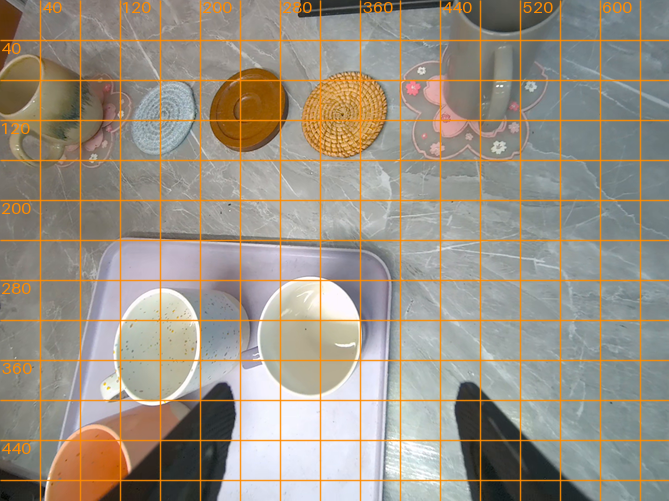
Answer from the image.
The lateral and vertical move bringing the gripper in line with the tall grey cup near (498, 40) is 121 millimeters to the right and 105 millimeters up.
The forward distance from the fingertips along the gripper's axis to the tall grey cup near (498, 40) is 198 millimeters.
